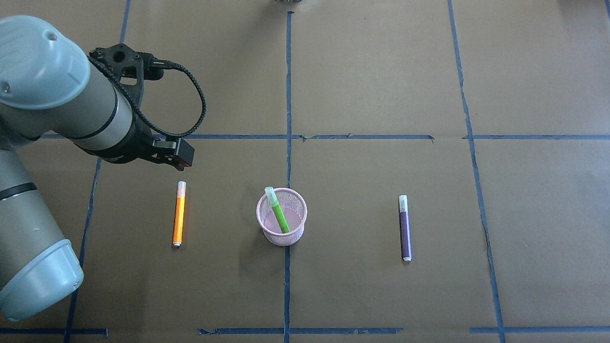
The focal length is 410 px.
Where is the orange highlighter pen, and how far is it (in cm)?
(177, 236), 80.9 cm
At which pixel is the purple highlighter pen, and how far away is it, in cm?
(403, 202), 84.0 cm
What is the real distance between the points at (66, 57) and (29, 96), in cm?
4.3
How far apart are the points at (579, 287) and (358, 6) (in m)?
0.788
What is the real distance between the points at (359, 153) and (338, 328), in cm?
36.1
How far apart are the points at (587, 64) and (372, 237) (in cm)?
68.3
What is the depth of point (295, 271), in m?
0.795
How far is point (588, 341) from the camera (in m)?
0.755
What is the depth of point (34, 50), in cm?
32.4
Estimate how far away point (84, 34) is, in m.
0.988
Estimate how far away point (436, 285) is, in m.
0.789
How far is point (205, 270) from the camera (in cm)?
79.4
